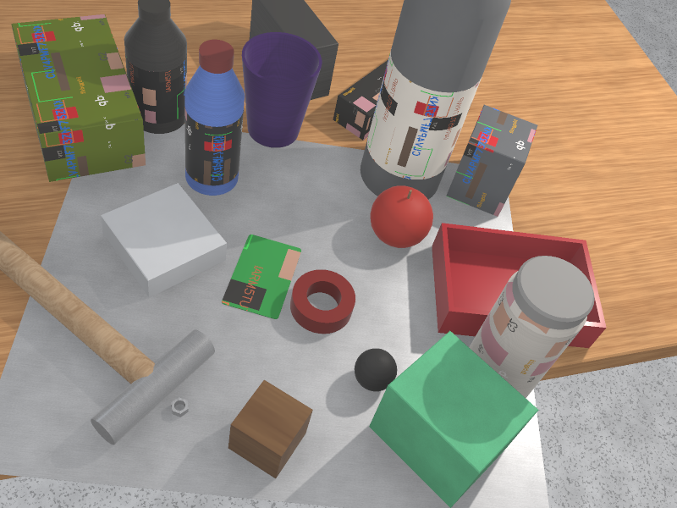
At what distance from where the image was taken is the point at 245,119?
2.716 feet

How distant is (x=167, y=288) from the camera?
2.222 ft

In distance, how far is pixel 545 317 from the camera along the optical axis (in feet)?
1.791

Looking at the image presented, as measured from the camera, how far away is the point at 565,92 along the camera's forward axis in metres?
0.950

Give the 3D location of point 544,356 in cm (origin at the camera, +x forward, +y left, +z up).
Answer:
(58.1, -16.0, -8.0)

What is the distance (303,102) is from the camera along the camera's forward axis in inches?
29.95

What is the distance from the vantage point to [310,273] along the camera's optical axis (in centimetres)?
69.2

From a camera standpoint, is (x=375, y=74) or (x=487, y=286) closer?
(x=487, y=286)

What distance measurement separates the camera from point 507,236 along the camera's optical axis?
73.8 centimetres

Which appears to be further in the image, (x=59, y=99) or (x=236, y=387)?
(x=59, y=99)

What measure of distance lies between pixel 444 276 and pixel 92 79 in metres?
0.394

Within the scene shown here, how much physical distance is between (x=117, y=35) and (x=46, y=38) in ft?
0.425

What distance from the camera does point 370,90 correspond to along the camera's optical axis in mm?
833

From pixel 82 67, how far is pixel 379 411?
0.447 m

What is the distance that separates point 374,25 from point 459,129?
30.7 cm

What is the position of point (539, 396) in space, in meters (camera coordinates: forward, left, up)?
(1.670, -0.450, -0.319)

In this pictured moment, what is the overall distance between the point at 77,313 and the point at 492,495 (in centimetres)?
37.4

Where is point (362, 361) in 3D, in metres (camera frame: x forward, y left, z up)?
(0.631, -0.020, -0.091)

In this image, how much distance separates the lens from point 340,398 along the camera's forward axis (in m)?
0.641

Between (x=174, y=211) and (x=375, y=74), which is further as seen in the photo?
(x=375, y=74)

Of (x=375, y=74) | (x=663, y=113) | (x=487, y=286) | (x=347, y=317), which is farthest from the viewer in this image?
(x=663, y=113)

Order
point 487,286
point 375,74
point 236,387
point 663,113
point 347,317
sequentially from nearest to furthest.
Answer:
point 236,387
point 347,317
point 487,286
point 375,74
point 663,113

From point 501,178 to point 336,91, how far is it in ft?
0.781
